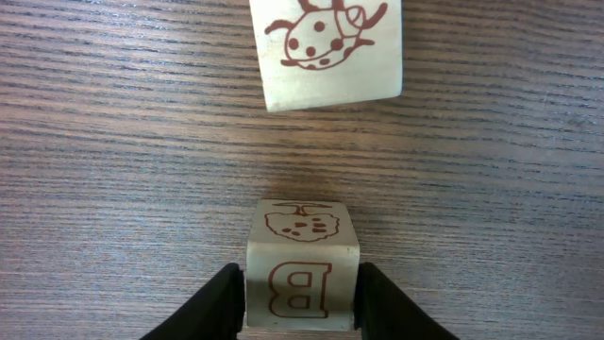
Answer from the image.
Operator: Sideways adjustment for the pale wooden cube located at <302, 234>? [cm] Answer in a sentence.
Robot: The left/right displacement of the pale wooden cube located at <302, 234> relative to the tool tip is 0.1 centimetres right.
Operator: How far away from the viewer does the ladybird cube located at <326, 52> sit? [cm] Answer in a sentence.
Robot: Along the camera's viewing axis, the ladybird cube located at <326, 52> is 6.4 centimetres out.
Operator: Side offset from my fingertips to the ladybird cube located at <326, 52>? [cm] Answer in a sentence.
Robot: The horizontal offset in the image from the tool tip to the ladybird cube located at <326, 52> is 0.6 centimetres right.
Operator: Is the ladybird cube located at <326, 52> higher or lower than the gripper's aim point in the wrist camera, and by what distance? [cm] Answer in a sentence.
Robot: Seen from the wrist camera, the ladybird cube located at <326, 52> sits off the gripper axis vertically, at 6.6 centimetres up.
